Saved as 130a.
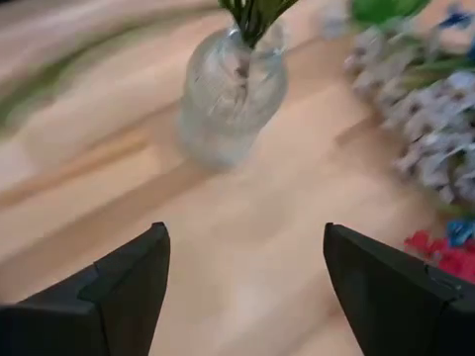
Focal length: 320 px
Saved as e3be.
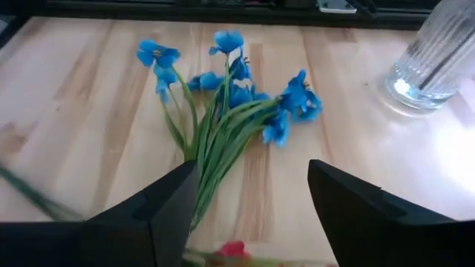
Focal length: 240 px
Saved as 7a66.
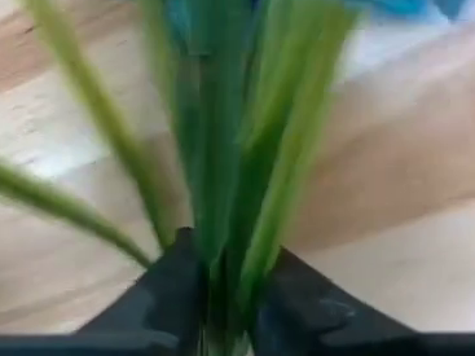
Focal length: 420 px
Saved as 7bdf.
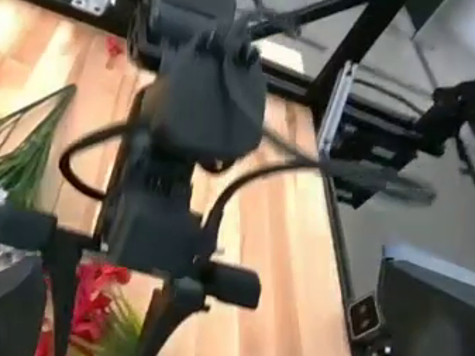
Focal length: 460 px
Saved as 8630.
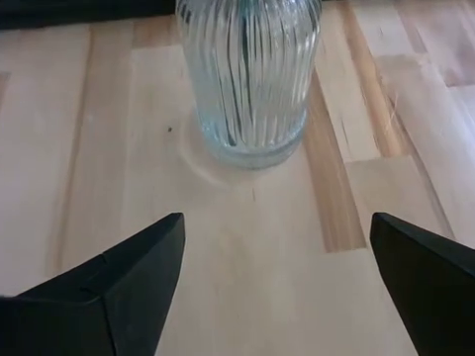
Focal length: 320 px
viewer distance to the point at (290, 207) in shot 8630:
7.2 inches
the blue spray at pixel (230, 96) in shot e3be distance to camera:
9.1 inches
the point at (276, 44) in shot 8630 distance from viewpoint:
5.0 inches
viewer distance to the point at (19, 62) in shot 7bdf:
23.3 inches
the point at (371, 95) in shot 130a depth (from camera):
12.6 inches
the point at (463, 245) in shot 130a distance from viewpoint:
11.0 inches
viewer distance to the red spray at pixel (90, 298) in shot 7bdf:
15.7 inches
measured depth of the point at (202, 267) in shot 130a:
9.5 inches
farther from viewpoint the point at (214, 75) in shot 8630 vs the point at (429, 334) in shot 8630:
the point at (214, 75) in shot 8630
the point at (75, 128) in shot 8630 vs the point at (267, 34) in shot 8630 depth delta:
3.5 inches
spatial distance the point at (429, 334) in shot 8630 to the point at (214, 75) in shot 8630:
4.9 inches
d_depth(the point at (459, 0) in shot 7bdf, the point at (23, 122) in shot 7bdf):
143.5 inches
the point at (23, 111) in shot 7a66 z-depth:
4.1 inches
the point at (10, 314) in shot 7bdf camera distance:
3.1 inches
